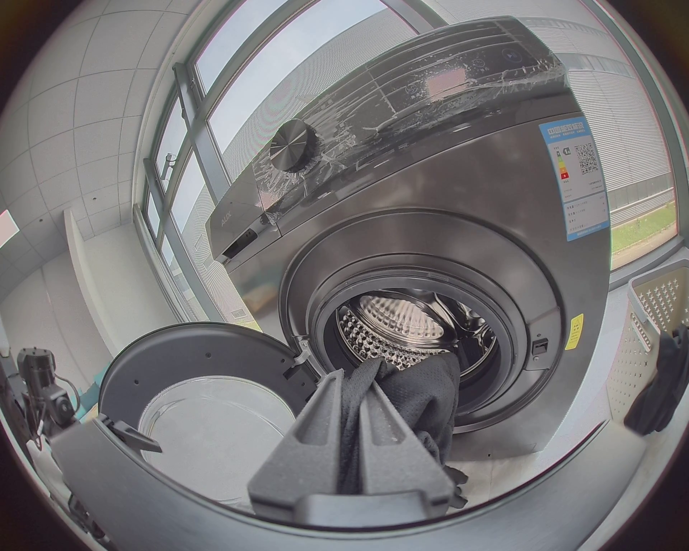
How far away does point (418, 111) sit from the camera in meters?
0.12

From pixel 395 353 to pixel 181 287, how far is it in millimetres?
3522

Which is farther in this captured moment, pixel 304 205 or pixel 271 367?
pixel 271 367

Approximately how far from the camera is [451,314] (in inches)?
19.29

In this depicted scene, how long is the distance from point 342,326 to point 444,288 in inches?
10.60

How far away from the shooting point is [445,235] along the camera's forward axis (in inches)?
6.58

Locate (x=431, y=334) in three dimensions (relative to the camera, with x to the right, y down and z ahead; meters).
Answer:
(0.265, 0.184, 0.532)

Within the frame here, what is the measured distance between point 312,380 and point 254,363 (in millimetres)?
122

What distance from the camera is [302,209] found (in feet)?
0.70

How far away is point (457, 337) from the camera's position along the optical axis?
0.51 metres

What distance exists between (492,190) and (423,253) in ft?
0.30

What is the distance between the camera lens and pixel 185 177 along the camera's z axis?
4.655 ft

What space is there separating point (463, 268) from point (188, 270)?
275.7cm

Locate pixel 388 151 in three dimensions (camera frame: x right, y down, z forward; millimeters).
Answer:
(39, -111, 147)

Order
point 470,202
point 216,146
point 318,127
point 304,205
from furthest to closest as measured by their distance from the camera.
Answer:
point 216,146
point 304,205
point 318,127
point 470,202

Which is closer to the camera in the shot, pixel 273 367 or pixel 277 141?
pixel 277 141

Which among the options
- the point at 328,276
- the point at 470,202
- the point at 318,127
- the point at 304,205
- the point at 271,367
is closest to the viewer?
the point at 470,202

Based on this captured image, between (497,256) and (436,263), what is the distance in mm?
63

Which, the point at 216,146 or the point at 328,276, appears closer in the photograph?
the point at 328,276

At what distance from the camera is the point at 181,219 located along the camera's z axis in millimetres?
1737

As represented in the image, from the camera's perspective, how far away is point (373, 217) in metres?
0.19

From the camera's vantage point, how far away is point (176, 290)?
2.51 m

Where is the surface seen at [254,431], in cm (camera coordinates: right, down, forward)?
(-13.6, 23.4, 21.2)
